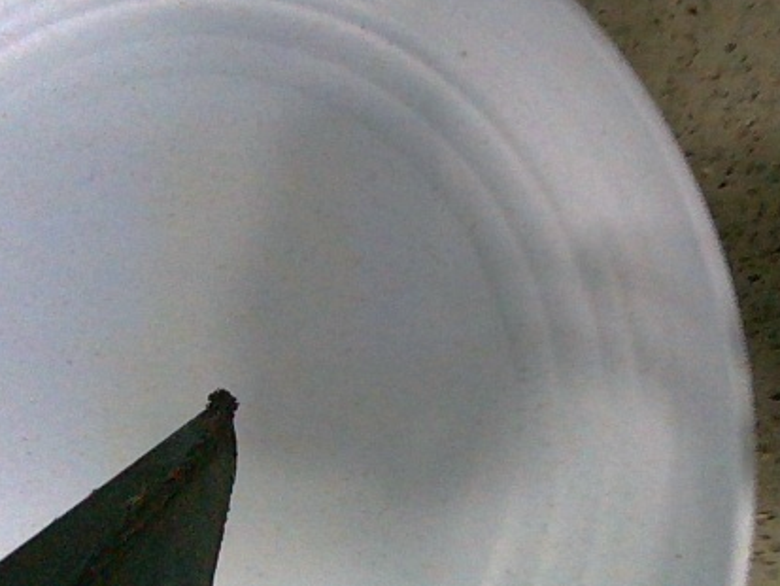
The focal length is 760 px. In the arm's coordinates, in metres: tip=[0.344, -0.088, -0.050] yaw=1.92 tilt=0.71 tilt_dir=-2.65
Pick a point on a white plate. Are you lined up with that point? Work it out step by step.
White plate: pixel (240, 120)
Where the gripper would land if lowered vertically: (547, 422)
Error right in the image ≈ -0.059 m
Error up in the image ≈ 0.057 m
Image right, in the arm's axes = (cos(yaw), sin(yaw)) = (cos(1.92), sin(1.92)) = (-0.342, 0.940)
Image up, in the arm's axes = (-sin(yaw), cos(yaw)) = (-0.940, -0.342)
Move = error right · image right + error up · image up = -0.059 · (-0.342, 0.940) + 0.057 · (-0.940, -0.342) = (-0.033, -0.075) m
Goal = tip + move = (0.344, -0.088) + (-0.033, -0.075) = (0.311, -0.163) m
Distance to move = √((-0.033)² + (-0.075)²) = 0.082 m
Lined up (within 0.02 m)? 0.082 ≥ 0.02, so no
